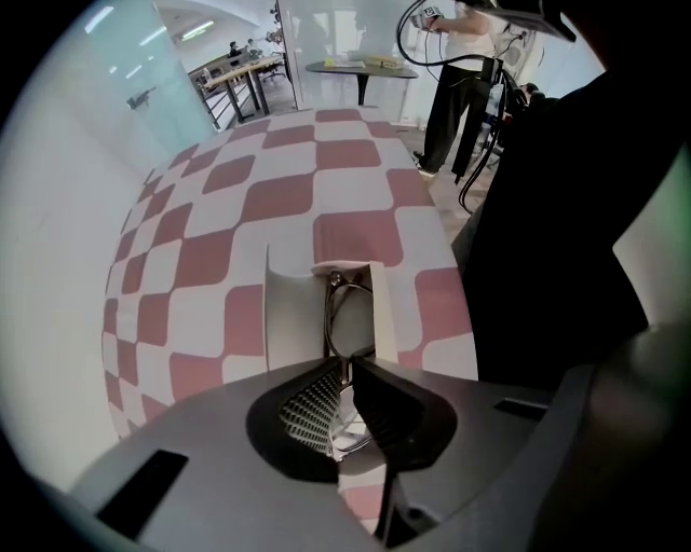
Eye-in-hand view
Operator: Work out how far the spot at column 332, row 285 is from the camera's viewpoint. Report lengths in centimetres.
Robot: Close to 13.7 centimetres.
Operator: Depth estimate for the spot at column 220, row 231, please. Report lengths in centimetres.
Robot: 15.8 centimetres, roughly.
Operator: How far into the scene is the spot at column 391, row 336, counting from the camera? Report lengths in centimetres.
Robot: The camera is 12.1 centimetres from the spot at column 391, row 336.
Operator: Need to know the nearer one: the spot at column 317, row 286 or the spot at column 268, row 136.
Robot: The nearer one is the spot at column 317, row 286.
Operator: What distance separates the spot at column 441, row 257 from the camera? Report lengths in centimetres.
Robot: Somewhere near 14.7 centimetres.
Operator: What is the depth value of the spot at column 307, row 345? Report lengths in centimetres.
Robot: It's roughly 13.3 centimetres from the lens.
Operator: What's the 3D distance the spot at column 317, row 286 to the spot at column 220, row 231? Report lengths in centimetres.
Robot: Approximately 13.5 centimetres.
